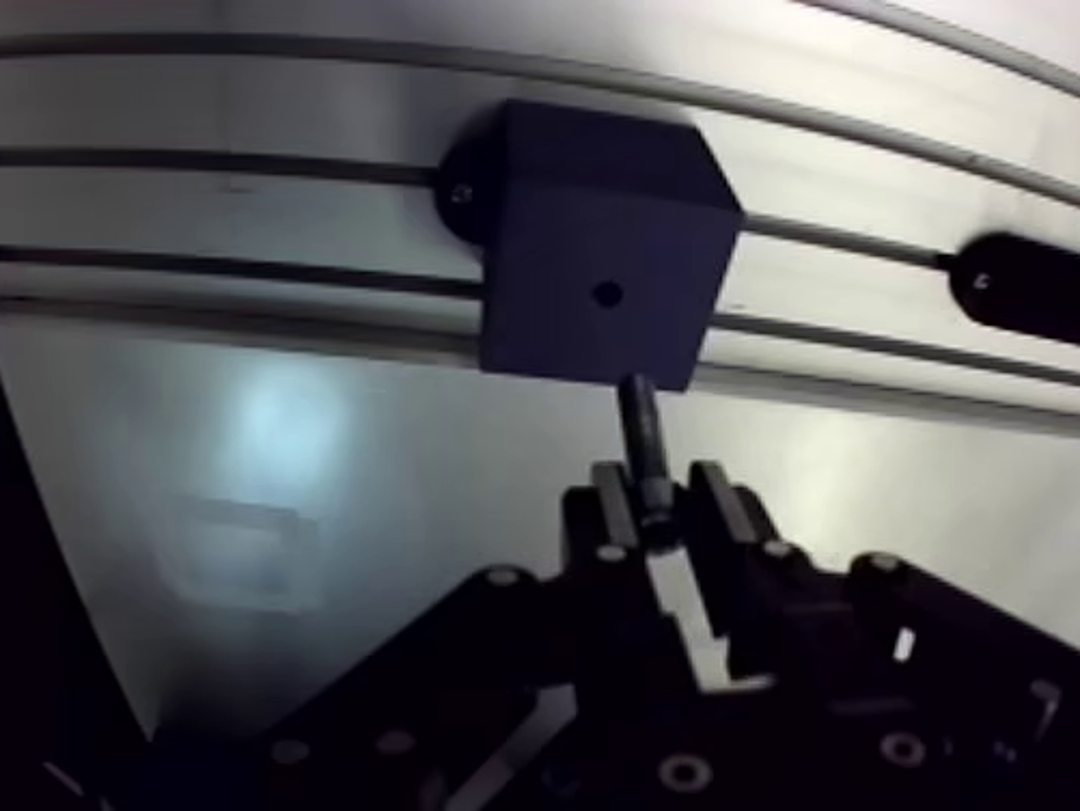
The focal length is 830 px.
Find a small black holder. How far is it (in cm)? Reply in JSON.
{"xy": [583, 193], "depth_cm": 24.2}
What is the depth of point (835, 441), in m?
0.390
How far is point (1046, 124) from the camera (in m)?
0.284
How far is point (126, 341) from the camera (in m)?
0.343
